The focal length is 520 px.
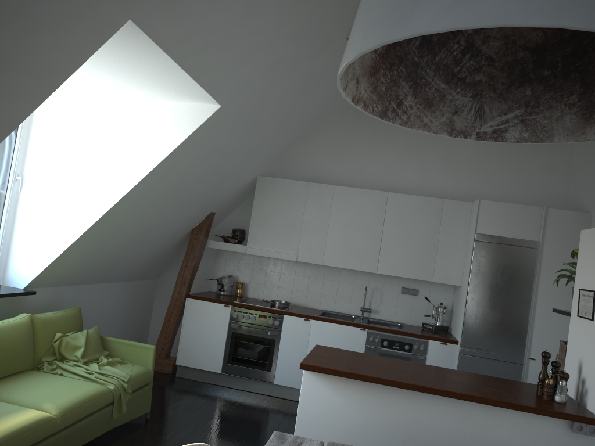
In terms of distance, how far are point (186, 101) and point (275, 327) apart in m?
2.62

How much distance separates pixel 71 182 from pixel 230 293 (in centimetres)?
258

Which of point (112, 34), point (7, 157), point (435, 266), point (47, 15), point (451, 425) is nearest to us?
point (47, 15)

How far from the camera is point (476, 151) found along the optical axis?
5997 mm

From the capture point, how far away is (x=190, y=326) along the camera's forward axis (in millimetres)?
5645

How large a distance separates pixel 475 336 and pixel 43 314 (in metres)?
3.91

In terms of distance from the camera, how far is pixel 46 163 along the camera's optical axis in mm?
4161

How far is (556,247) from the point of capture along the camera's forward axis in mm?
5072

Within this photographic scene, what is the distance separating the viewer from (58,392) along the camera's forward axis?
331cm

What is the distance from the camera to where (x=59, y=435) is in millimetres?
3067

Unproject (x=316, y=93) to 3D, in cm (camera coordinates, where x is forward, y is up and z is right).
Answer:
(514, 129, 19)

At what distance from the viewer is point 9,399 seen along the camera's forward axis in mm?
3114

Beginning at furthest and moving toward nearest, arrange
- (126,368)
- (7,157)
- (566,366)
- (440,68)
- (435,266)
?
(7,157) → (435,266) → (126,368) → (566,366) → (440,68)

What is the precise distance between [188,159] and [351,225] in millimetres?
2136

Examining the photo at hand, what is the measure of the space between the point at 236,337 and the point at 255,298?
0.83 meters

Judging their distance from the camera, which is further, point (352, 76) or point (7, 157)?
point (7, 157)

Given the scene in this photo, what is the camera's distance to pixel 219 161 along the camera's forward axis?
4.81 metres

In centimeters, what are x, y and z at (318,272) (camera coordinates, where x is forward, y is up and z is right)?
(620, -59, 25)

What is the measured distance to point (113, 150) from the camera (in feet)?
13.4

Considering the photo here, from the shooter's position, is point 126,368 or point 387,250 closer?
point 126,368

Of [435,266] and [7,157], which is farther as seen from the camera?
[7,157]

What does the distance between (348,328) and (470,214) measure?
178 centimetres

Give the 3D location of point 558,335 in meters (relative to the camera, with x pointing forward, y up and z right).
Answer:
(5.01, -1.09, 2.53)
